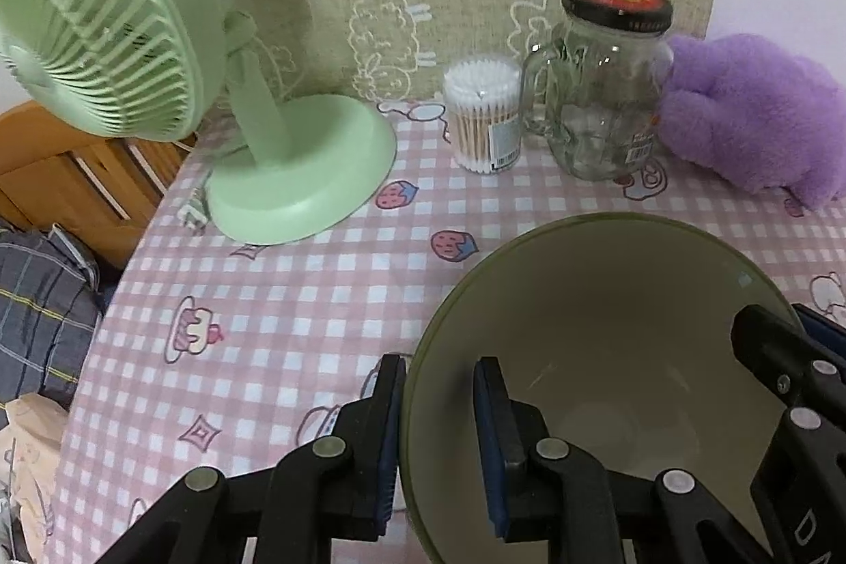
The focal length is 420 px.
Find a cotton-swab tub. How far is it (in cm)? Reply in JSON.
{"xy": [483, 113], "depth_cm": 27.2}
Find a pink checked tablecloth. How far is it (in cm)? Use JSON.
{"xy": [270, 328], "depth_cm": 26.1}
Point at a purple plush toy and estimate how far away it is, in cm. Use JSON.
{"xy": [754, 117], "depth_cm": 24.2}
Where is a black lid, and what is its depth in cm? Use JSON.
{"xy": [617, 3], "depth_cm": 19.5}
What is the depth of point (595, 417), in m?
0.15
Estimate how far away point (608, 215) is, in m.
0.13
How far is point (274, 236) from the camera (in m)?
0.30
